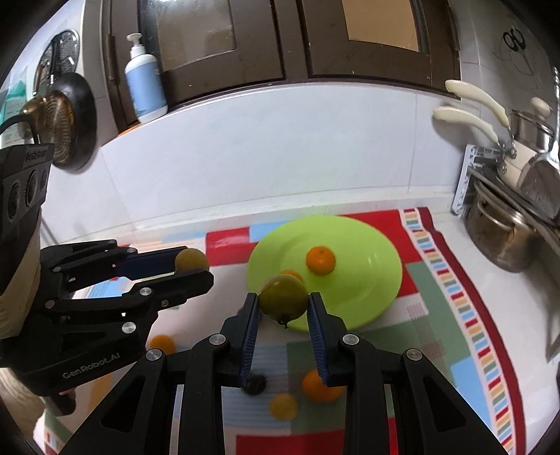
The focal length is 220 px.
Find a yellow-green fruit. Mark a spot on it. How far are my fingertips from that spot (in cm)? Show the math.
Where the fingertips would meet: at (285, 300), depth ~ 12.9 cm
Yellow-green fruit: at (282, 299), depth ~ 10.6 cm
Forward = object depth - fingertip depth = 10.6 - 12.9 = -2.3 cm
Right of the fingertips ~ -0.1 cm
Down from the fingertips ~ -0.7 cm
Straight-line distance = sqrt(forward**2 + right**2 + down**2) = sqrt((-2.3)**2 + (-0.1)**2 + (-0.7)**2) = 2.4 cm
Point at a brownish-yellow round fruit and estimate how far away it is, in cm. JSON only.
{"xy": [191, 258], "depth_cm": 14.2}
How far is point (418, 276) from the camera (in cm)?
26.9
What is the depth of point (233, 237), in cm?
37.6
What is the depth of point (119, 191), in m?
0.339
